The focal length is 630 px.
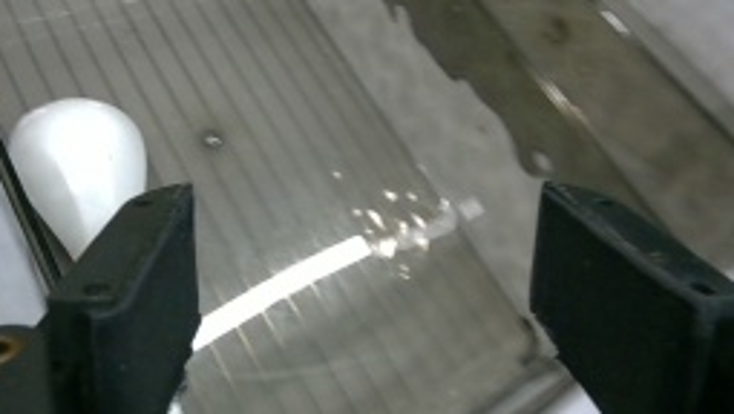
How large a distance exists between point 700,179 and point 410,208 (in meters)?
0.104

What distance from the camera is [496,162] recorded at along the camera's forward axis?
0.227 m

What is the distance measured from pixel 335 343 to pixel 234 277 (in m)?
0.041

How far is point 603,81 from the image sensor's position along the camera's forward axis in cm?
24.1

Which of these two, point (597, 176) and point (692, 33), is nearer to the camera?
point (597, 176)

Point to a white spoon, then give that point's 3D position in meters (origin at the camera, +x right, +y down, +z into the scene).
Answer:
(82, 162), at (-0.090, -0.014, 0.190)

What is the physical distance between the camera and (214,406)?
7.45 inches

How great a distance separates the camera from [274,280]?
0.707 ft

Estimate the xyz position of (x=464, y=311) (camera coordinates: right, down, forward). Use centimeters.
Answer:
(3.6, 3.9, 23.6)

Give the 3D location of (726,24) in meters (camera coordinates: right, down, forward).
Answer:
(0.190, -0.097, 0.342)

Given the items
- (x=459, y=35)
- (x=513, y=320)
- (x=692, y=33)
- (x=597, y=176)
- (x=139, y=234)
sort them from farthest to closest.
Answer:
(x=692, y=33) → (x=513, y=320) → (x=459, y=35) → (x=597, y=176) → (x=139, y=234)

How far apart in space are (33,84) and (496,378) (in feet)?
0.650

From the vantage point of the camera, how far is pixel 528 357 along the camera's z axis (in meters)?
0.238

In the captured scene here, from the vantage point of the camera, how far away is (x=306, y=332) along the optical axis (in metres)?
0.211

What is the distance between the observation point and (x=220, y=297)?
20.6cm

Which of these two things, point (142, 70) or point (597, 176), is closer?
point (597, 176)

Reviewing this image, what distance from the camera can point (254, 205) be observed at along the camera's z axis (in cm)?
22.6

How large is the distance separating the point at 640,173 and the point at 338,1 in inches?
5.56
